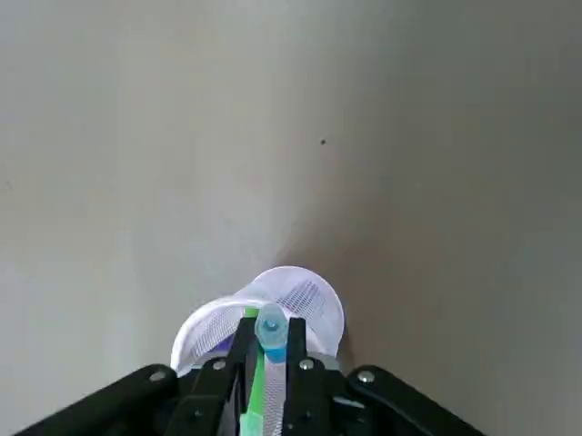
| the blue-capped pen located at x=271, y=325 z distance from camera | 15.3 centimeters |
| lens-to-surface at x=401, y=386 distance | 9.8 centimeters |
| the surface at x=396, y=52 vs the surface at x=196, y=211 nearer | The surface at x=396, y=52 |
